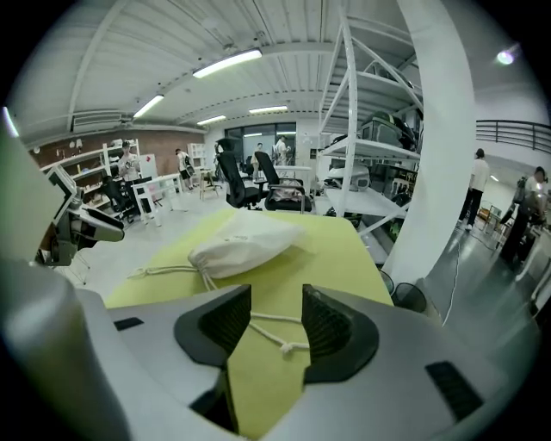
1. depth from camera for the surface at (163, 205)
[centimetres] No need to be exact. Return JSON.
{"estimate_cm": 291}
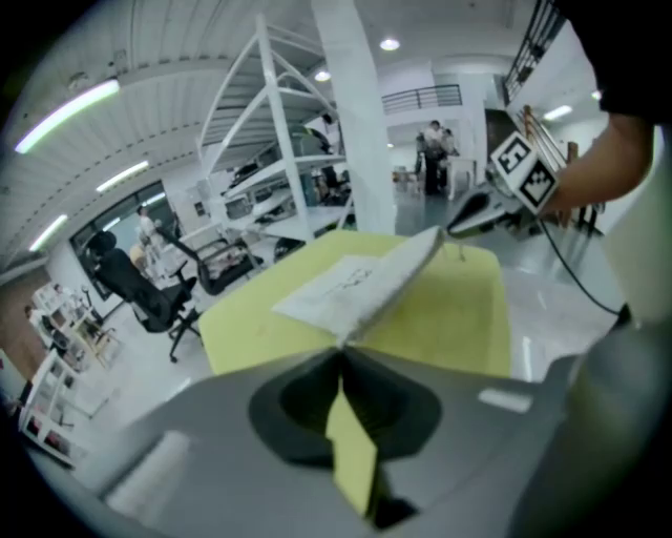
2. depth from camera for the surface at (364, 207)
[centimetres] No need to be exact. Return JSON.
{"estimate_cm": 107}
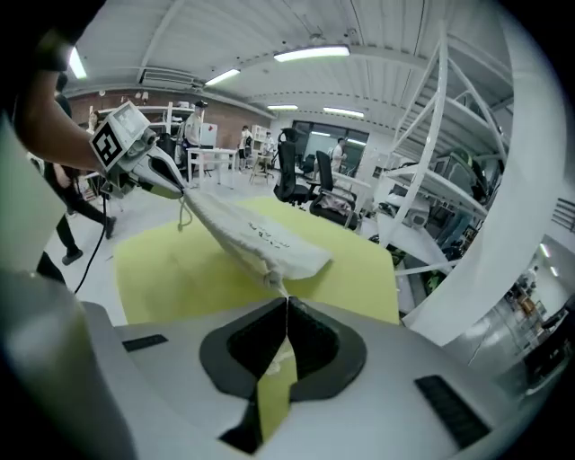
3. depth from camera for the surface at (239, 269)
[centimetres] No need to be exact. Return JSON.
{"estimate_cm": 26}
